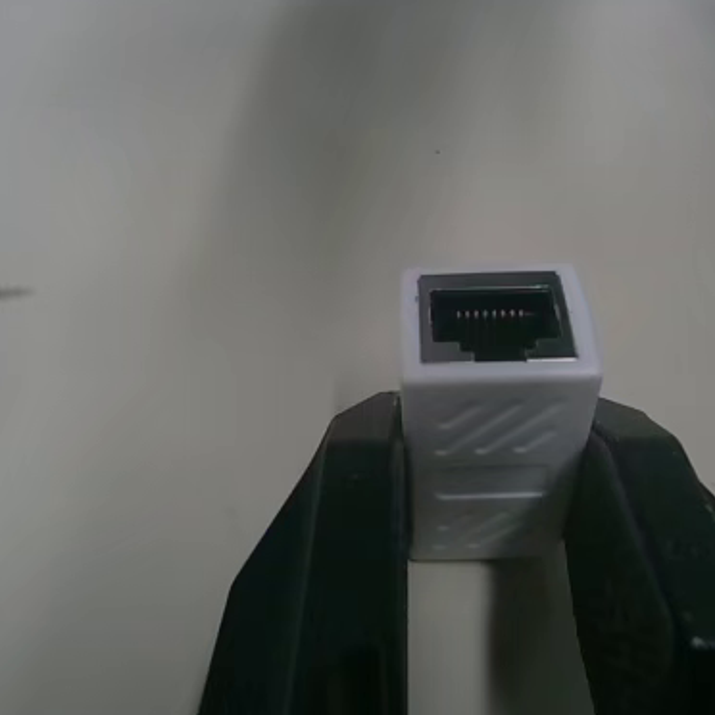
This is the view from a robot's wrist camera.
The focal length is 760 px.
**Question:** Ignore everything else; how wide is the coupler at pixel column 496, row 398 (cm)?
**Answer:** 2.0 centimeters

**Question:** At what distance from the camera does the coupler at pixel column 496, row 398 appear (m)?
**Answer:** 0.077 meters

